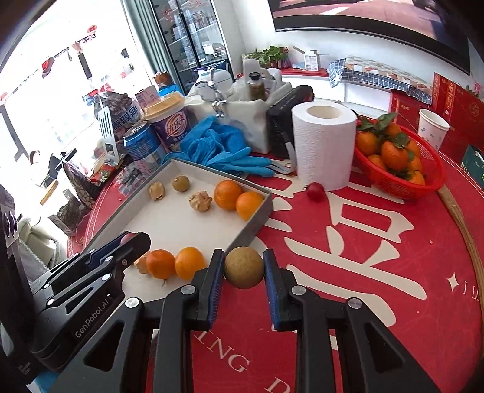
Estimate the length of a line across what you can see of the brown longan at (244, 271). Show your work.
True size ≈ 2.6 cm
Endpoints: (244, 246), (244, 289)
Size in the image = 289 - 246 = 43 px
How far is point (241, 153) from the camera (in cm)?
25.3
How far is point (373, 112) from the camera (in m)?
1.077
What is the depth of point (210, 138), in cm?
28.8
